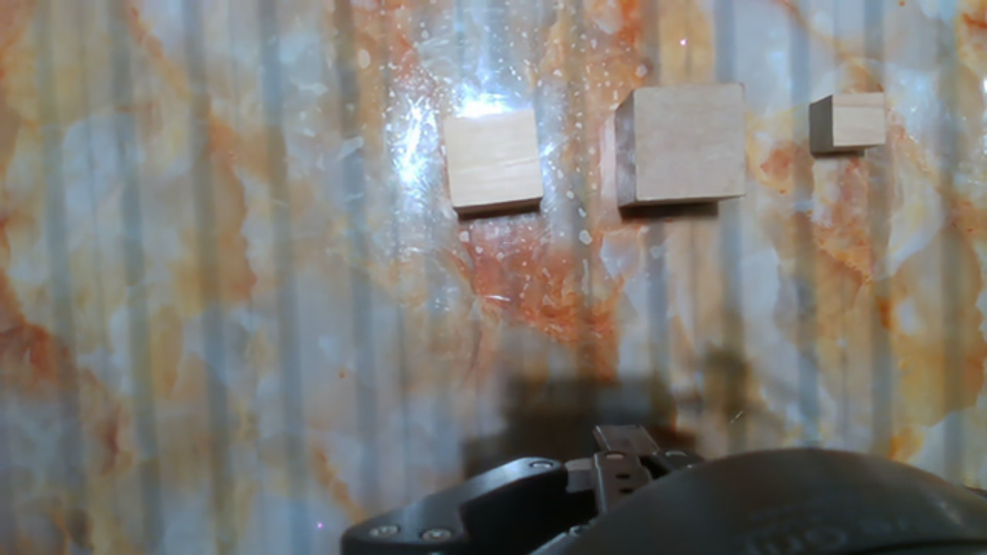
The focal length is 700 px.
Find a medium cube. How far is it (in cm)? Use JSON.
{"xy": [494, 159], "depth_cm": 37.4}
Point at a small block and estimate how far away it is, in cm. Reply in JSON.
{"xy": [847, 122], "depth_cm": 39.3}
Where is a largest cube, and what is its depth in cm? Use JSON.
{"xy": [677, 145], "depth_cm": 36.2}
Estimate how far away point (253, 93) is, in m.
0.42
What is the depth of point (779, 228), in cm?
42.6
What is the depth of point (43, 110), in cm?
41.8
